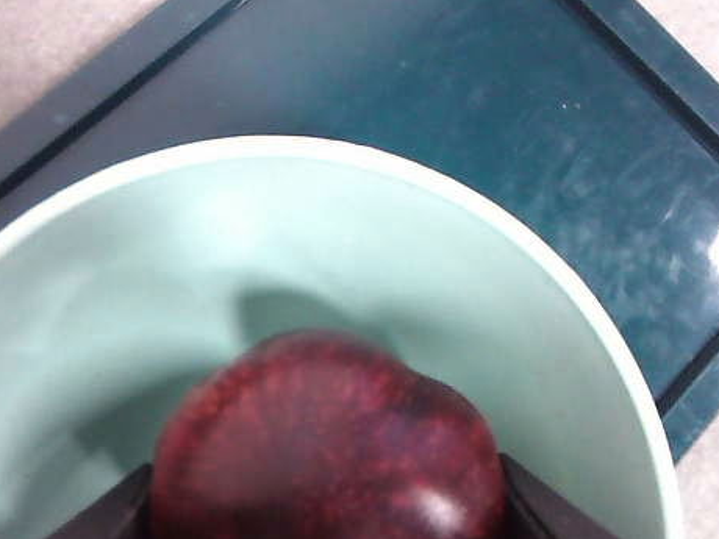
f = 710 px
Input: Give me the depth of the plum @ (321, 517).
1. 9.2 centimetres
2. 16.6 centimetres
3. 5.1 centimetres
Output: 1
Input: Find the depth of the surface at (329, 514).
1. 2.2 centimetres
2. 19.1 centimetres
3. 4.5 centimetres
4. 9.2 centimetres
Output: 4
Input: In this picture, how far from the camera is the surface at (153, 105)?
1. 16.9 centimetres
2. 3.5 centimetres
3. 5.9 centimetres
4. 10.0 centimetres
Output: 1
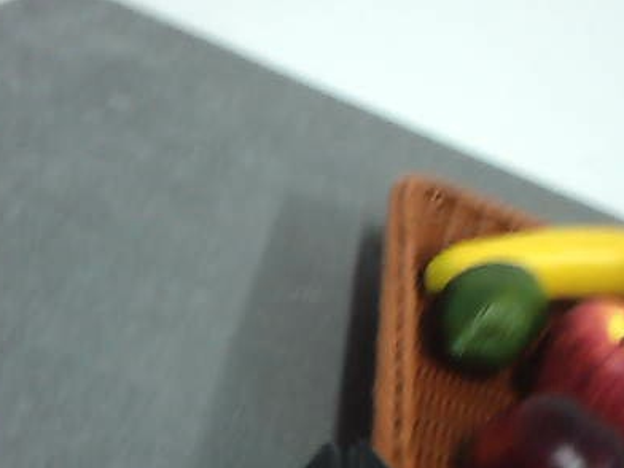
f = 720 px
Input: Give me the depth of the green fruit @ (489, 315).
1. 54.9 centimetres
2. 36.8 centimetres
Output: 2
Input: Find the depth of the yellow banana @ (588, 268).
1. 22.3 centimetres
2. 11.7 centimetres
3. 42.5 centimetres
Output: 3
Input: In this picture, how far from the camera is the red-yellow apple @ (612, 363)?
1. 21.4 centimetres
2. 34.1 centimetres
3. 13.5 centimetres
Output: 2
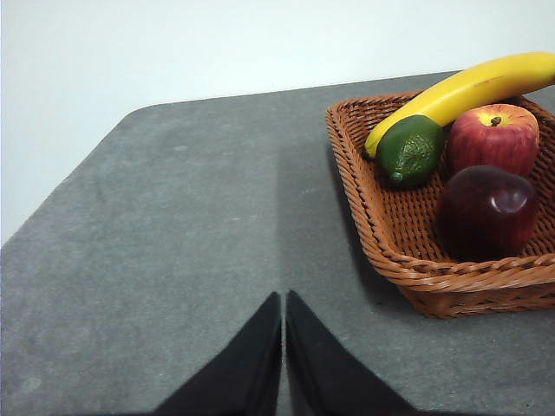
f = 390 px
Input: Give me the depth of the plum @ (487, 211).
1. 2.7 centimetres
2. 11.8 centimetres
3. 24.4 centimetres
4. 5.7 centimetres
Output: 3
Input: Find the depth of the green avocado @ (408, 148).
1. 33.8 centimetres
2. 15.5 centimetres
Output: 1
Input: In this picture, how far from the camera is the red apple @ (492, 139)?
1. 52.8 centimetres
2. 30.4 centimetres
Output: 2
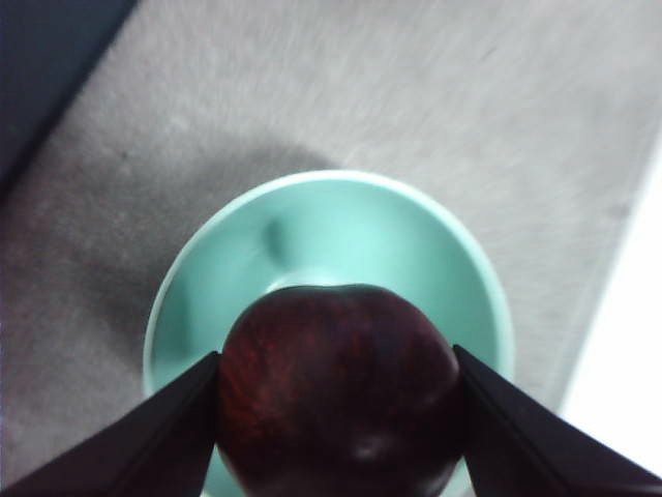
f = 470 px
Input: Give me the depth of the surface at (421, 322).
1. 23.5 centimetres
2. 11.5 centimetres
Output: 2
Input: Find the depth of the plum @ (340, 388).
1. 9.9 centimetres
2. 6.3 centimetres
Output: 1
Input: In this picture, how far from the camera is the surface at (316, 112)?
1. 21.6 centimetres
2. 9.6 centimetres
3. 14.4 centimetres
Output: 1
